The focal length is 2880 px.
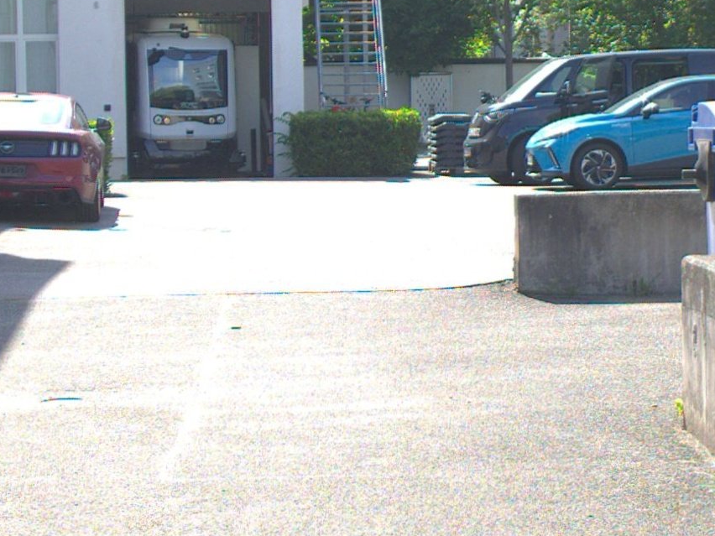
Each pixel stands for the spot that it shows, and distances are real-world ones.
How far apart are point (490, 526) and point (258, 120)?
39.6 metres

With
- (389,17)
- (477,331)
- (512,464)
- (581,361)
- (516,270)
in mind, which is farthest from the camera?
(389,17)

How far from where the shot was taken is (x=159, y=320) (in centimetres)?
1806

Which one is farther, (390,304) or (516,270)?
(516,270)

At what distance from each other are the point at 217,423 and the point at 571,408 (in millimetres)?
1623

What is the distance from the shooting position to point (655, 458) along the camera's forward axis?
1124 centimetres

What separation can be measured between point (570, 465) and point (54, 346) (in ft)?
20.5

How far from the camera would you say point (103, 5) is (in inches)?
1862

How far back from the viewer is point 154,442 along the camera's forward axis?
1245 centimetres

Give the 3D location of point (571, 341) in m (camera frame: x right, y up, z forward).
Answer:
(1.20, -0.42, 16.26)

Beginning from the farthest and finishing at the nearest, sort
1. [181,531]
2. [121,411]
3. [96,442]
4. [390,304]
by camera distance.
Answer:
[390,304]
[121,411]
[96,442]
[181,531]

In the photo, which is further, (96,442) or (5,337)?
(5,337)

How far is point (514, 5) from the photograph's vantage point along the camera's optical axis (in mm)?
54318

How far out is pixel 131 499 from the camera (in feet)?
35.3

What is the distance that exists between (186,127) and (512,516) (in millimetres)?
39318

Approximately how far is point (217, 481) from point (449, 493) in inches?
42.4

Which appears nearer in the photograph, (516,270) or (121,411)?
(121,411)

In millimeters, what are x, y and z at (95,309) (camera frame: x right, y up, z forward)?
(-1695, -268, 18630)

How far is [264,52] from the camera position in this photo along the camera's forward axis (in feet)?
171

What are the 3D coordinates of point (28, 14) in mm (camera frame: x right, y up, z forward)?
(-5513, 4212, 47997)

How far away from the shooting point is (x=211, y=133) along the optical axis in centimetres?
4914

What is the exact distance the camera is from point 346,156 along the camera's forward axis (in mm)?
45549

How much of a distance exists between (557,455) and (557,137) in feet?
92.7
